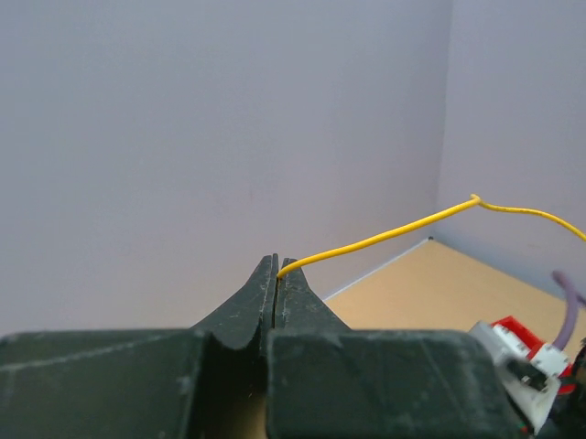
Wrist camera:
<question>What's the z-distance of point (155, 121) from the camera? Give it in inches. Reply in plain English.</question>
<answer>Looks like 19.1 in.</answer>
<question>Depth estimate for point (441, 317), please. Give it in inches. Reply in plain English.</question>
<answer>29.8 in.</answer>
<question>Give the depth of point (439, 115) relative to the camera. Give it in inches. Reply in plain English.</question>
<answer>32.8 in from the camera.</answer>
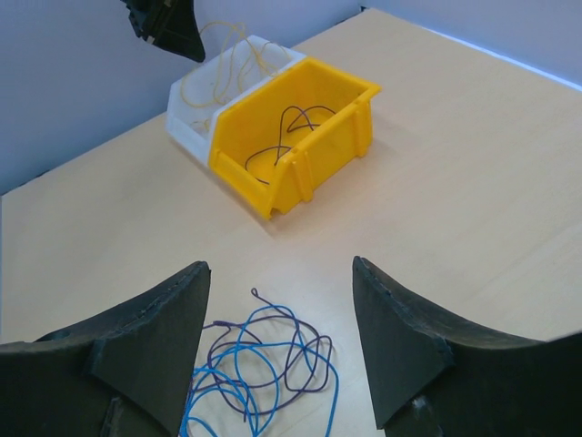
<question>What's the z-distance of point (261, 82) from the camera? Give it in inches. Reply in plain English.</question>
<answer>Looks like 16.6 in.</answer>
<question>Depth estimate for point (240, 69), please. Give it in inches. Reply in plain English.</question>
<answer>19.4 in.</answer>
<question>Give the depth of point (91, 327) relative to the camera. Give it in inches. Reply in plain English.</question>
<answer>3.2 in from the camera.</answer>
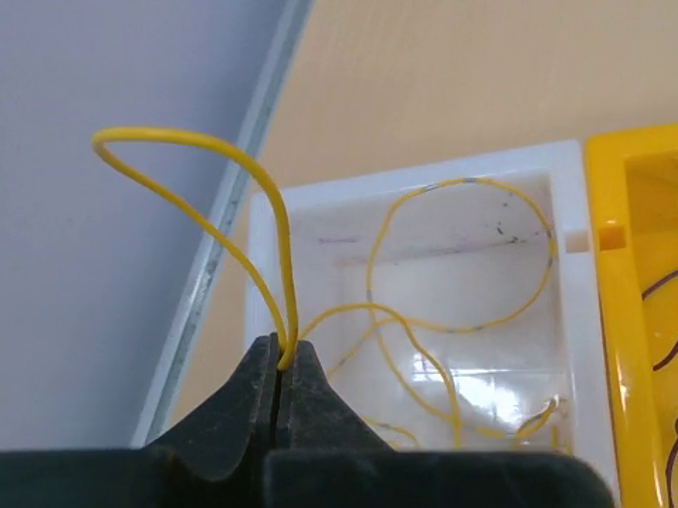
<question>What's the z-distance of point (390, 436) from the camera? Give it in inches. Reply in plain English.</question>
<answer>Looks like 9.8 in.</answer>
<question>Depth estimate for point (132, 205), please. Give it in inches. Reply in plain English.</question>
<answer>12.2 in.</answer>
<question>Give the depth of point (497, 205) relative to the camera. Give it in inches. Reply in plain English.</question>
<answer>8.0 in from the camera.</answer>
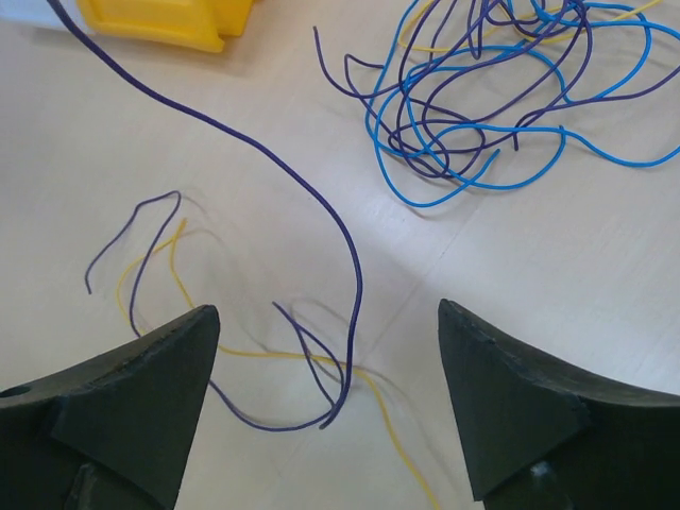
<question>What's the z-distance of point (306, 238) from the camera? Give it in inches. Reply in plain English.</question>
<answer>Looks like 9.9 in.</answer>
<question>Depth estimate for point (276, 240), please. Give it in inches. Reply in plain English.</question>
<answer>10.2 in.</answer>
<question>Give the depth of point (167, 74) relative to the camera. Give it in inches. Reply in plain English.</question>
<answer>12.1 in from the camera.</answer>
